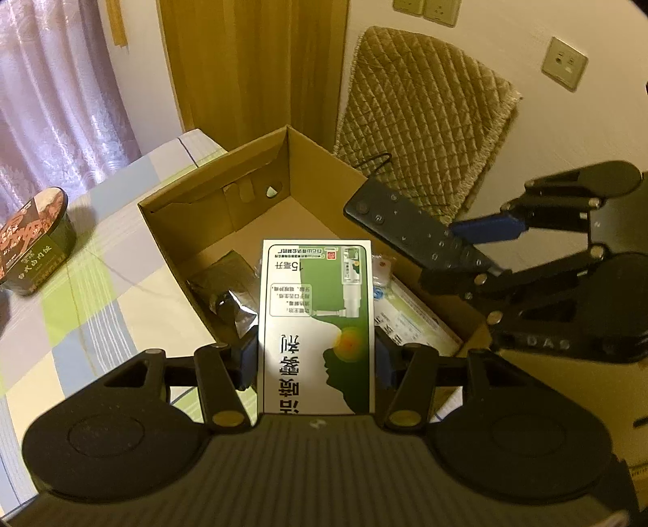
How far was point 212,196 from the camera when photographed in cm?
34.5

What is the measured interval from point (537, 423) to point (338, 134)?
87.8cm

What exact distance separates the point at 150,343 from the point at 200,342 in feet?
0.227

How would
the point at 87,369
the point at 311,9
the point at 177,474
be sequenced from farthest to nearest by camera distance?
the point at 311,9, the point at 87,369, the point at 177,474

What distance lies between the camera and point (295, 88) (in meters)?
0.715

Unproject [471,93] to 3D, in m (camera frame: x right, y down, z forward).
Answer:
(0.315, -0.344, 0.499)

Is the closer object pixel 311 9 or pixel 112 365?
pixel 112 365

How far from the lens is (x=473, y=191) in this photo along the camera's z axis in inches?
26.94

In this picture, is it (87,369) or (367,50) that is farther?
(367,50)

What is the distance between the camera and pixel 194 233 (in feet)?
1.204

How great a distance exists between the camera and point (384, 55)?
1.949ft

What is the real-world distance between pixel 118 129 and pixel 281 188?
3.958 ft

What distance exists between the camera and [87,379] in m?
0.284

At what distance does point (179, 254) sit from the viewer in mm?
377

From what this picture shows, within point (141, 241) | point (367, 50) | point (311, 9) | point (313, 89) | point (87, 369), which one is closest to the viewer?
point (87, 369)

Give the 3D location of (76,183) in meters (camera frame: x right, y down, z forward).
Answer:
(-1.180, -0.374, 1.087)

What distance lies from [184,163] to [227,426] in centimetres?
55.5

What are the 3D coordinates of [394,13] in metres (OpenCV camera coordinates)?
(0.183, -0.597, 0.537)

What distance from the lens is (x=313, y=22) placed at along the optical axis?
577mm

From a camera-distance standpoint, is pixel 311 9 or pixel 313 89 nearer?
pixel 311 9

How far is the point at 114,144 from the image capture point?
1.123m

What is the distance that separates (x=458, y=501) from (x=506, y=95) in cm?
63.9

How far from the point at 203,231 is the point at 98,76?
1148 millimetres
